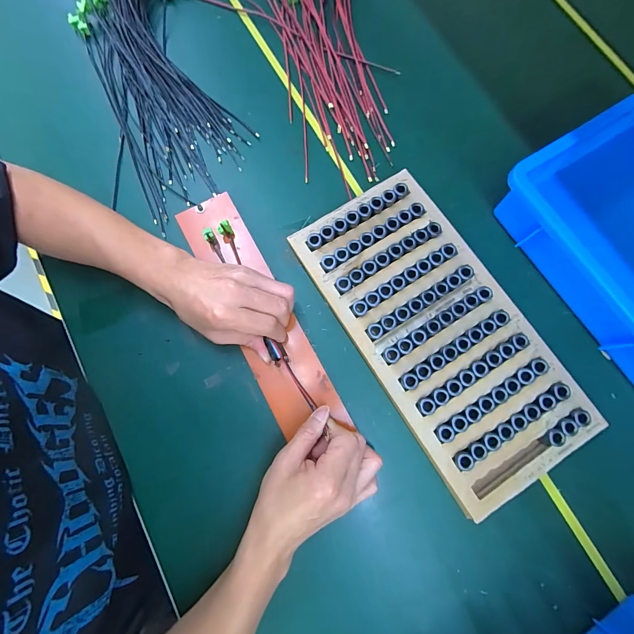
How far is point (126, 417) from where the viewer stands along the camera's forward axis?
377mm

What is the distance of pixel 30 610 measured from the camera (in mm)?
199

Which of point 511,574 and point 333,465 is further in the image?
point 511,574

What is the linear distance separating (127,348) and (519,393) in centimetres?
43.9

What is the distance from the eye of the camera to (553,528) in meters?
0.337

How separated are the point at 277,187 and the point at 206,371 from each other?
250 millimetres

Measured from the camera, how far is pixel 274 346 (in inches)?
13.83

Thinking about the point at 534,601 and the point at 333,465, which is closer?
the point at 333,465

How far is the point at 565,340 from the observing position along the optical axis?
1.293ft

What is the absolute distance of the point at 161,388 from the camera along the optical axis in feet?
1.236

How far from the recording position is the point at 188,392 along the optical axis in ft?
1.219

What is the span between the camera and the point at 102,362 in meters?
0.385

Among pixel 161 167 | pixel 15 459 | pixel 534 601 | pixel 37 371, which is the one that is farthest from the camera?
pixel 161 167

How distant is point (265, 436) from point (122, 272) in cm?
22.5

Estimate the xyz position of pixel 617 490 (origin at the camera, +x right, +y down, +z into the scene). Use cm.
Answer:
(32.3, 18.7, 35.1)

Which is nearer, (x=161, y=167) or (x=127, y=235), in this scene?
(x=127, y=235)

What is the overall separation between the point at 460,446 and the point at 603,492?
0.574ft

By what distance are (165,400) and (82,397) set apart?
0.259ft

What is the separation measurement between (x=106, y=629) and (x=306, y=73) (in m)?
0.634

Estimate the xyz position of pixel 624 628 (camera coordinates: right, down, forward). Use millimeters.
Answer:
(274, 277, 291)

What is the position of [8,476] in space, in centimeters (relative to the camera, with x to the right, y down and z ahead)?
(-19.9, 10.3, 21.1)

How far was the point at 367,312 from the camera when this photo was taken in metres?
0.367

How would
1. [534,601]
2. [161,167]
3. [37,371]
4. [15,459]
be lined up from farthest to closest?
[161,167], [534,601], [37,371], [15,459]
